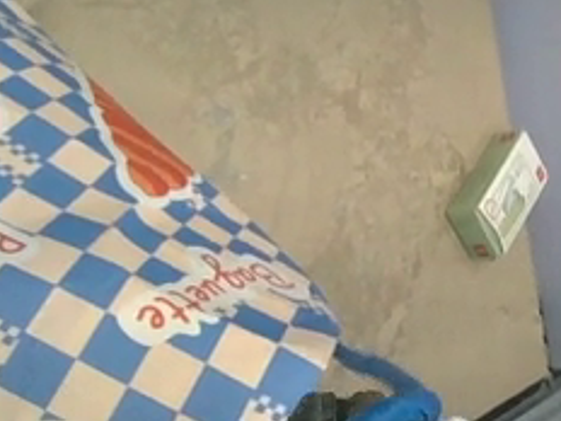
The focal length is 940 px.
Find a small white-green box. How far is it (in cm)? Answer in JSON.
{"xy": [489, 211], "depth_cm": 78.5}
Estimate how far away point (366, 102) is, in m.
0.726
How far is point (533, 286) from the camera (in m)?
0.898
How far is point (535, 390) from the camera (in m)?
0.893
